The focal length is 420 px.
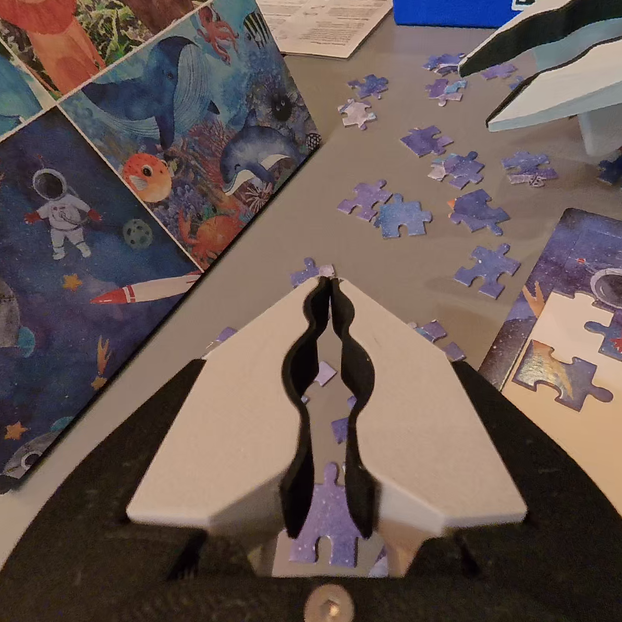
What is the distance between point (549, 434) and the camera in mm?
180

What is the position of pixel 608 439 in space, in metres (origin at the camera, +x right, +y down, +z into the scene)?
(0.132, 0.056, 0.174)

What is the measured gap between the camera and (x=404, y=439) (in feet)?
0.248

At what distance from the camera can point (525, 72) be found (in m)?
0.356

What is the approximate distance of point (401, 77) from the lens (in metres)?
0.382

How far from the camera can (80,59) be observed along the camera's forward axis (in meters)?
0.215

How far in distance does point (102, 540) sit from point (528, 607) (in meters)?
0.058

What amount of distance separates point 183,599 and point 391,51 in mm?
474

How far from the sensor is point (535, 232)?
252 mm

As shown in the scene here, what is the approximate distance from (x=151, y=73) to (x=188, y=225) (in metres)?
0.082

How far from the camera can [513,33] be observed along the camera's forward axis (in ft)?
0.675

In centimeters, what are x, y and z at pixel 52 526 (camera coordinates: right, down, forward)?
(-3.8, 3.2, 6.4)

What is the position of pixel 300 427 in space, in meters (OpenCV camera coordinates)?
(-0.002, 0.022, 0.079)

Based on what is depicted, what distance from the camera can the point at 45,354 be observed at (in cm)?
21.1

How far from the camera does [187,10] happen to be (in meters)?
0.250
